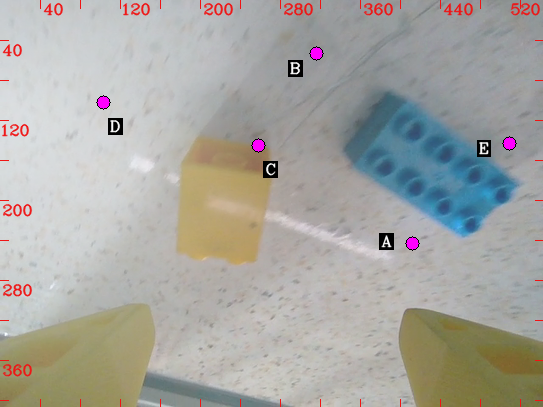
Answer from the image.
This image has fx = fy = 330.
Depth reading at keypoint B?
Around 4.9 inches.
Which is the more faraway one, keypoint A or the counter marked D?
Keypoint A, I'd say.
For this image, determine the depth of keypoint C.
Maybe 5.6 inches.
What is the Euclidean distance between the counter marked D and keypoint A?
Roughly 6.2 inches in a straight line.
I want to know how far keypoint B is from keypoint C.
The distance is about 1.7 inches.
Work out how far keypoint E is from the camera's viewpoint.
Keypoint E sits about 5.7 inches away.
